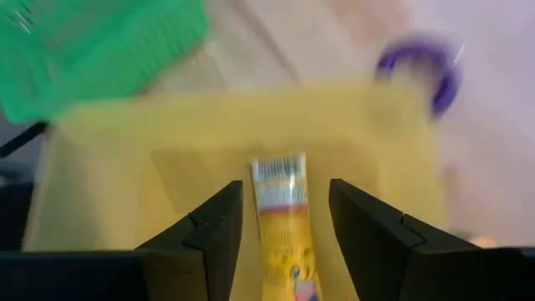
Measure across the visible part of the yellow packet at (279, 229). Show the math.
Physical size ~ 2.5 cm
Edge pixels: (260, 232), (309, 227)
Apparent size = sqrt((309 - 260)**2 + (232 - 227)**2) = 49 px
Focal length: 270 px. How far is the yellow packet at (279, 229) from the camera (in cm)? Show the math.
Depth = focal length * physical size / apparent size = 270 * 2.5 / 49 = 13.8 cm
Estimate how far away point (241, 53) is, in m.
0.207
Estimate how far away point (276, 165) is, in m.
0.141
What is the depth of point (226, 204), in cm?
8.1
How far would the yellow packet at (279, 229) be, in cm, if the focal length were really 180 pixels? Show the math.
Depth = focal length * physical size / apparent size = 180 * 2.5 / 49 = 9.2 cm
